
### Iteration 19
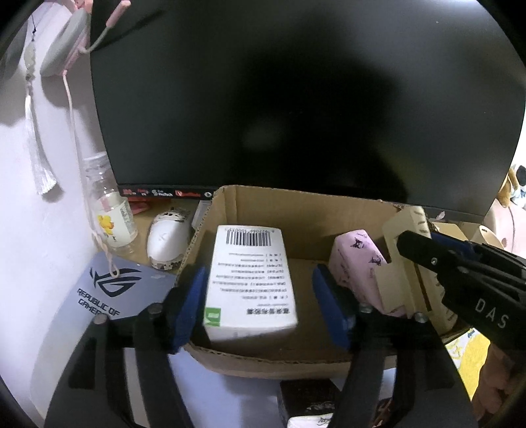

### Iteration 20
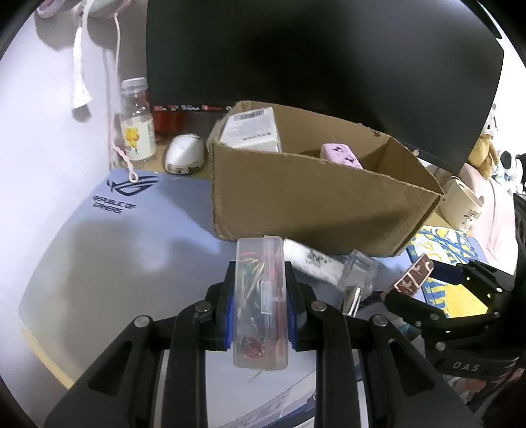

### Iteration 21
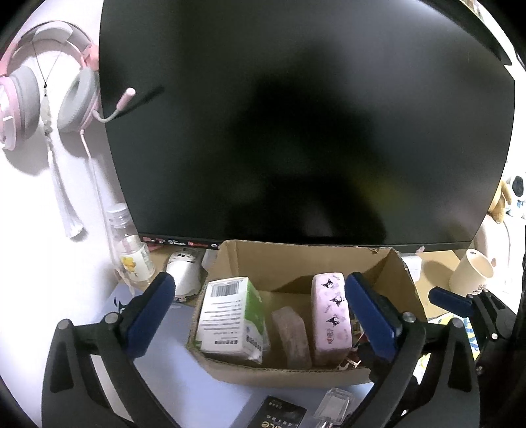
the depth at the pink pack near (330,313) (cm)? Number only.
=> 19.5
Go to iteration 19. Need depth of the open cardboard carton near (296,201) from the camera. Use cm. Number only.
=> 20.0
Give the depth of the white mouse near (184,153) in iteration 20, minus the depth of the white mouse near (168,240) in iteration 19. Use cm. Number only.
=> 3.9
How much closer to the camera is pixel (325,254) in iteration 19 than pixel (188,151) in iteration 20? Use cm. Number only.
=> 3.7
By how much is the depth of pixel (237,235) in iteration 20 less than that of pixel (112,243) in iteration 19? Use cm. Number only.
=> 4.0
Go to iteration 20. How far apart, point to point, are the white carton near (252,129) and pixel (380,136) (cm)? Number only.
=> 21.6
